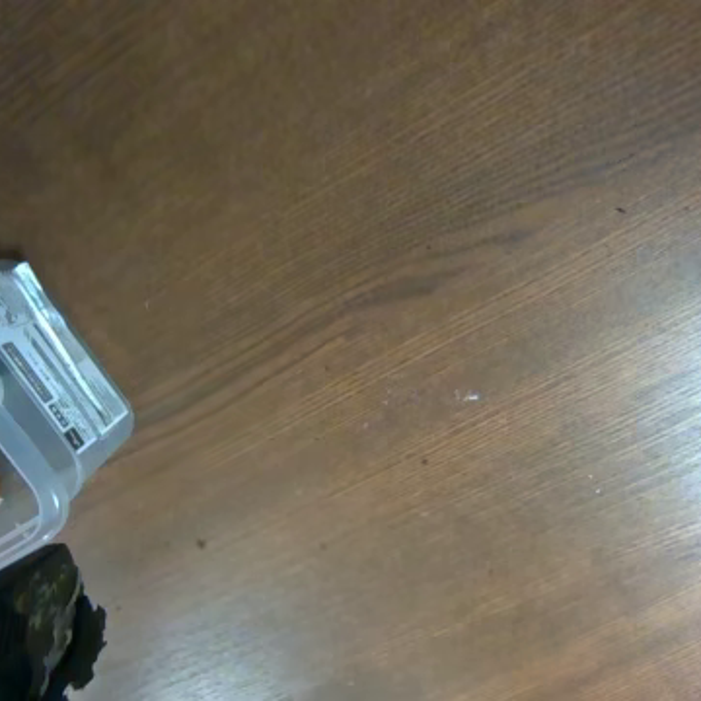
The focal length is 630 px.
Question: In gripper-forward terms, how far away is the container at (x=57, y=421) from the tips? Measure in cm.
Answer: 16.5

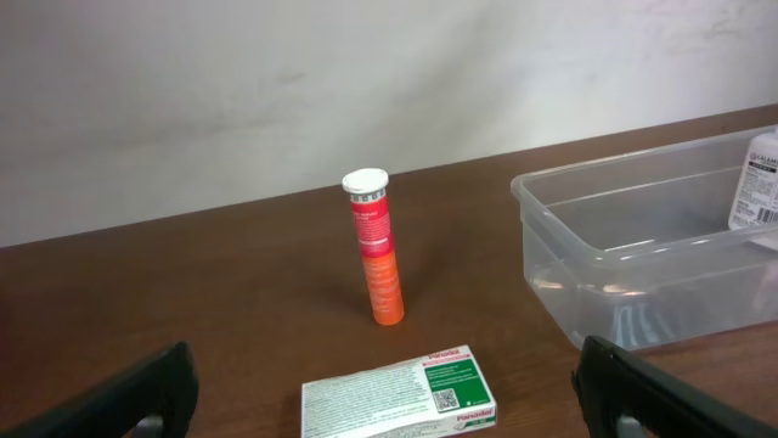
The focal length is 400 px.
Question: In gripper-forward terms, how far away is the orange tube from the tips? Measure in cm.
Answer: 19.6

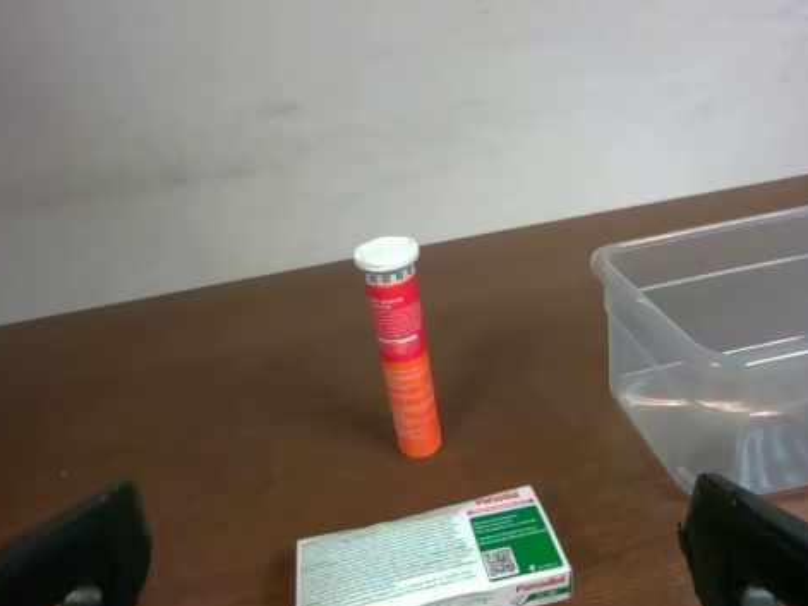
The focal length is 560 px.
Question: In gripper-forward terms, how far away is the white-and-green box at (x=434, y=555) from the tips? Measure in cm.
Answer: 10.7

